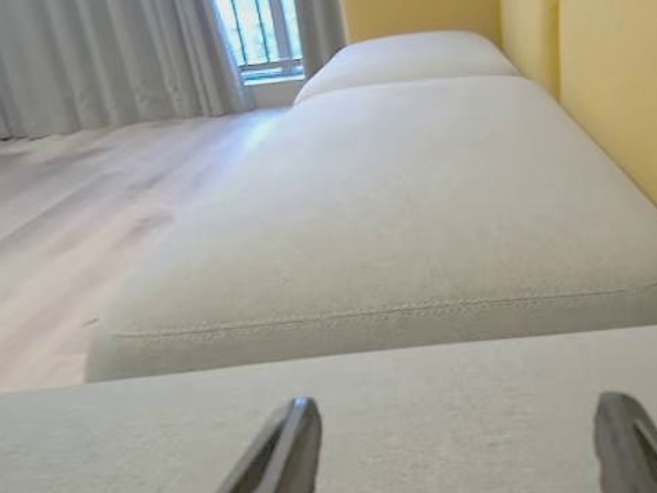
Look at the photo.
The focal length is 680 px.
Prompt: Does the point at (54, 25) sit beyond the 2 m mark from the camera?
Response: yes

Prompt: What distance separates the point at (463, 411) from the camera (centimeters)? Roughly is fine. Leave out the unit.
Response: 32

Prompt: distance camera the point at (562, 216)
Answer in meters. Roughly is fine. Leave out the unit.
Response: 0.61

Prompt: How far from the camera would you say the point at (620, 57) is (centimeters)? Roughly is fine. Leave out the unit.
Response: 92

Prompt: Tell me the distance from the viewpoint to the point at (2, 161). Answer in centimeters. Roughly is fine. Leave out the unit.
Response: 337

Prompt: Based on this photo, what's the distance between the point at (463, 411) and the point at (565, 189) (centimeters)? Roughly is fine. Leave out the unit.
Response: 43

